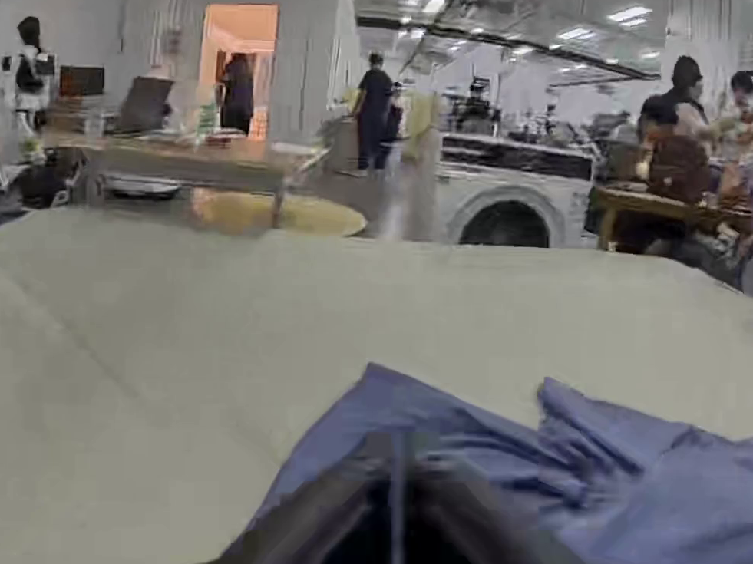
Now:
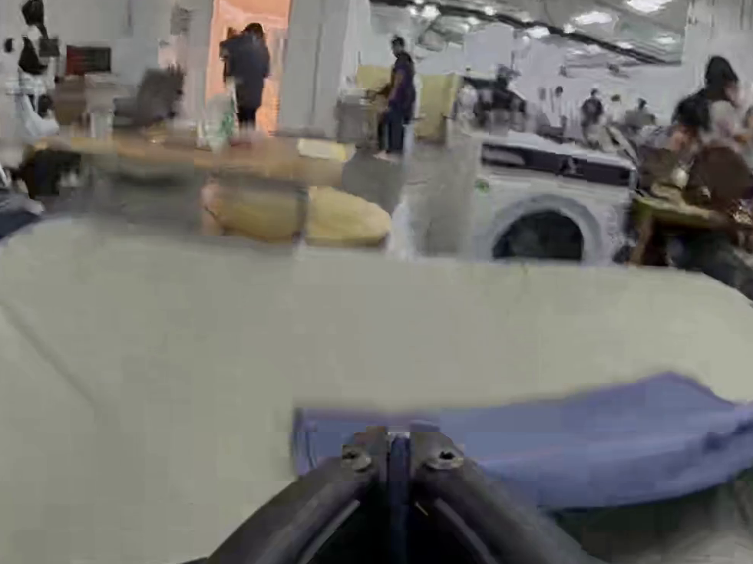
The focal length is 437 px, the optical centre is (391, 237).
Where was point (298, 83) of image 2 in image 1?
[286, 103]
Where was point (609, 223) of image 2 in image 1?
[571, 212]
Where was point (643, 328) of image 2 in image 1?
[594, 296]
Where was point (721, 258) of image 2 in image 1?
[689, 247]
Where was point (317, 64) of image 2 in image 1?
[304, 85]
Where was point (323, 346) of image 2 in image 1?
[277, 298]
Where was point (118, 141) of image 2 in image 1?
[108, 140]
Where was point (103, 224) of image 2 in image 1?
[95, 213]
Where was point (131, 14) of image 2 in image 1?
[123, 35]
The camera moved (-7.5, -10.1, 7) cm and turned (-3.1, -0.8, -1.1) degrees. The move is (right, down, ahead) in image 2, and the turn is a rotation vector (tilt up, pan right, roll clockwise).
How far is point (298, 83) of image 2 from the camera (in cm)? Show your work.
In image 1: (286, 103)
Lens distortion: too large to triangulate
Depth ≈ 570.1 cm
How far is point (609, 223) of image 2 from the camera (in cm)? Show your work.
In image 1: (571, 212)
Lens distortion: too large to triangulate
Depth ≈ 142.8 cm
